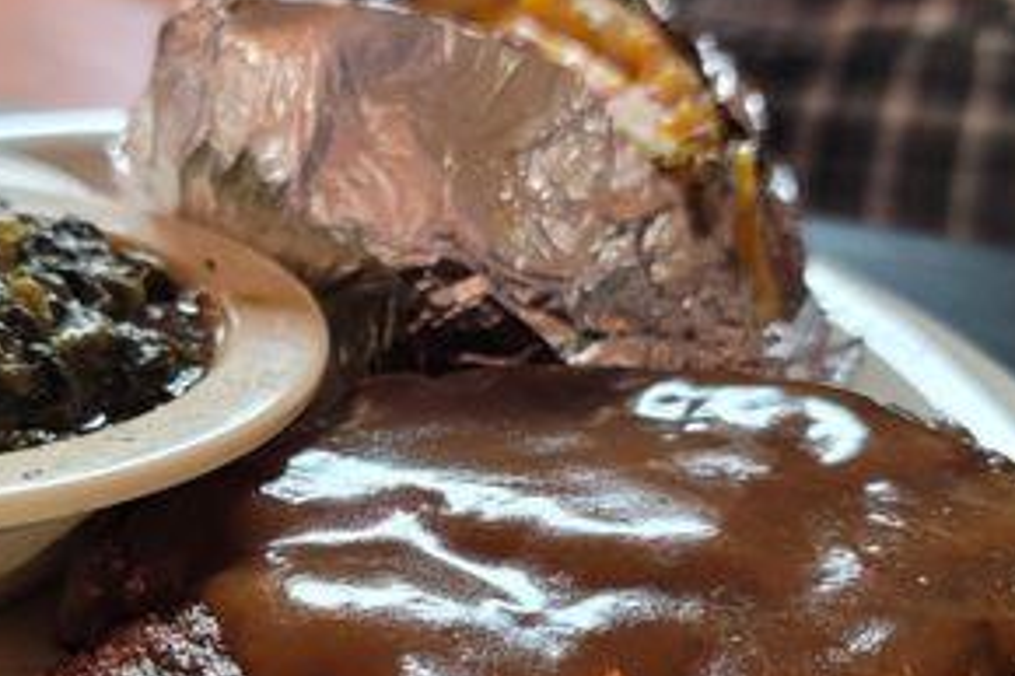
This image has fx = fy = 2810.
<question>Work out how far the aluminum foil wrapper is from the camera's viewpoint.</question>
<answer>about 418 mm</answer>
